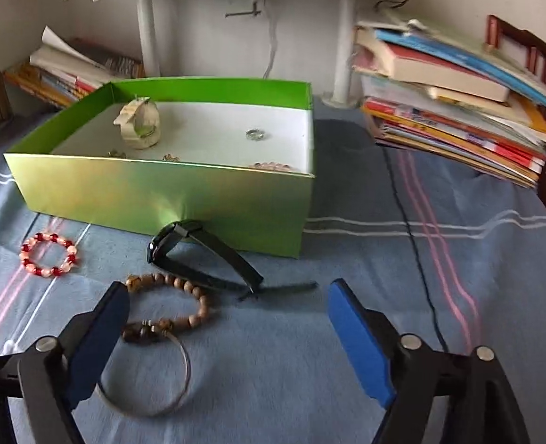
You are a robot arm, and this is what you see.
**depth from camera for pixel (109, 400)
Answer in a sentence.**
Its depth is about 4.9 inches.

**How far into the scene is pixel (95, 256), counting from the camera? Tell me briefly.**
7.9 inches.

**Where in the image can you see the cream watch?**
(138, 126)

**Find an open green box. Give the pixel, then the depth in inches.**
(158, 197), 7.4 inches

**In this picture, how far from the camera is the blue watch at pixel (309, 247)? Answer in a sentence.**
This photo doesn't show any blue watch.

